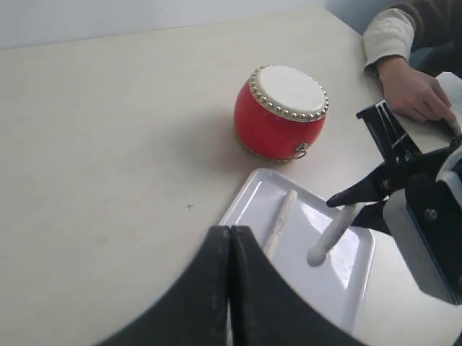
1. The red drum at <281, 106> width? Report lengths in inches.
~5.1in
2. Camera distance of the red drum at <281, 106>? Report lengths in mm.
~474mm
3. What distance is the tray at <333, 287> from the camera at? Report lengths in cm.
~43.4cm
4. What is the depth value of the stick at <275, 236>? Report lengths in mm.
~459mm
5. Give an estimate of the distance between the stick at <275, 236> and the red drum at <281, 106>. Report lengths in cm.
~17.1cm
